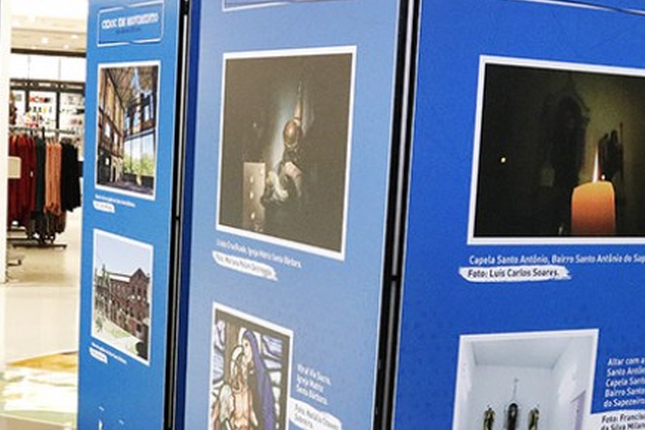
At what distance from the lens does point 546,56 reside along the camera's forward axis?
9.14 feet

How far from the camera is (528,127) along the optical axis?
278 centimetres

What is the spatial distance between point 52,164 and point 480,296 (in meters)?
10.2

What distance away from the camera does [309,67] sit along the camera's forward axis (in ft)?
9.63

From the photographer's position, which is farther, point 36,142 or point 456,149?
point 36,142

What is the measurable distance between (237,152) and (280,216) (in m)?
0.27

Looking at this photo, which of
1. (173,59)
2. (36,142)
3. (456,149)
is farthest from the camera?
(36,142)

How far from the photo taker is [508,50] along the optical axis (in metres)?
2.73

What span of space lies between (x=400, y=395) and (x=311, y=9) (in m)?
0.92

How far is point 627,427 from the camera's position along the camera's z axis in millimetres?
3052

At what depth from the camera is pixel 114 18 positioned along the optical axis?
522 centimetres

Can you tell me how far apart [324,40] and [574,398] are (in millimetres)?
1018

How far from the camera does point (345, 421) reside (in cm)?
279

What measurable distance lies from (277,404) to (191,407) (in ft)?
1.71

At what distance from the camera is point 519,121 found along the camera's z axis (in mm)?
2769

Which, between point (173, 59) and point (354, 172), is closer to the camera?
point (354, 172)

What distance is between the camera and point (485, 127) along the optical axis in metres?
2.72

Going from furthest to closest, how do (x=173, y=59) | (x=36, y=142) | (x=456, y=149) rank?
(x=36, y=142) → (x=173, y=59) → (x=456, y=149)

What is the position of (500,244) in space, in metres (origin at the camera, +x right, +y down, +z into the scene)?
(0.39, 0.07, 2.77)

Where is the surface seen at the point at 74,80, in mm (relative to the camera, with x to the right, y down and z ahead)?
(-3949, -2140, 19834)

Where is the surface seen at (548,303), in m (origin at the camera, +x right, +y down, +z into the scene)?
(0.51, 0.20, 2.86)

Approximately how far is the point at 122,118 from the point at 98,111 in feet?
0.91
